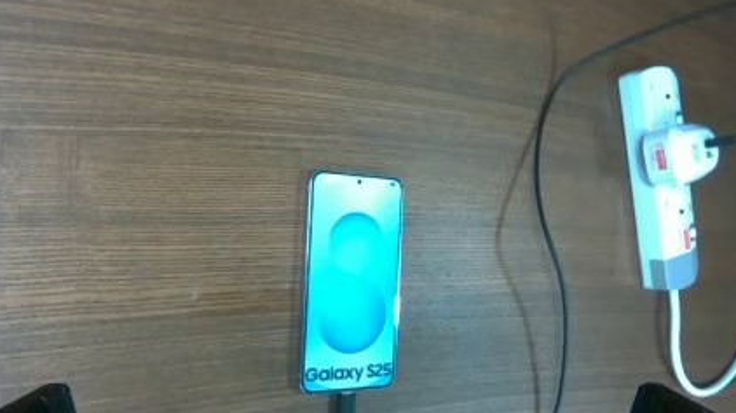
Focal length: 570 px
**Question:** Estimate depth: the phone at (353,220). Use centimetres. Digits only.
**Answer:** 38.2

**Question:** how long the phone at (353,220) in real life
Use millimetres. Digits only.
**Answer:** 144

